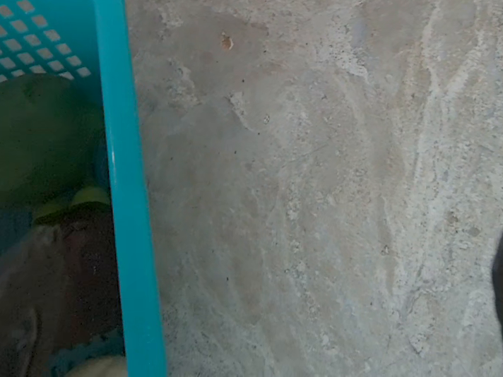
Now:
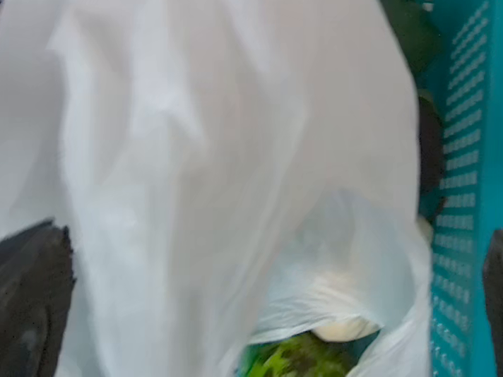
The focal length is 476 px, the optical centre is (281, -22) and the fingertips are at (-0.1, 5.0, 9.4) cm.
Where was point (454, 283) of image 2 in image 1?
out of view
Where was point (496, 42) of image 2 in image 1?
[110, 112]
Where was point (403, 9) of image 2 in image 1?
[25, 101]
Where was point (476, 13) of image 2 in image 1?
[107, 77]
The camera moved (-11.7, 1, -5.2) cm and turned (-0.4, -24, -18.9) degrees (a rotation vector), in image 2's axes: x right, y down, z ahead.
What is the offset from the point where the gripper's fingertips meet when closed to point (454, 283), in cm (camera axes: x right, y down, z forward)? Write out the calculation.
Match in image 1: out of view, so can't triangulate
Depth ≈ 25.2 cm
Right of the camera ≈ 9.2 cm
Down from the camera ≈ 15.0 cm
Offset = (right, down, depth) - fingertips = (9.2, 15.0, 25.2) - (-0.1, 5.0, 9.4) = (9.3, 10.0, 15.8) cm
Between the fingers? no
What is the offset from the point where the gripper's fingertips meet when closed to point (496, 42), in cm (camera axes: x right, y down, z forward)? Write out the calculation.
Match in image 1: (110, 112)
Lens distortion: small
With the camera's turn undone = (110, 112) rotated by (0.4, 24, 18.9) degrees = (282, 72)
Disparity in x = 282 - 496 = -214 px
Pixels from centre = 282 - 281 = 1 px
Depth = (focal length × move right - pixels from centre × move ahead) / disparity = (476 × (-11.7) - 1 × (-5.2)) / (-214) = (-5569.2 - (-5.2)) / (-214) = -5564 / (-214) = 26.0 cm
Right of the camera ≈ 11.8 cm
Down from the camera ≈ 3.2 cm
Offset = (right, down, depth) - fingertips = (11.8, 3.2, 26.0) - (-0.1, 5.0, 9.4) = (11.9, -1.8, 16.6) cm
Between the fingers? no
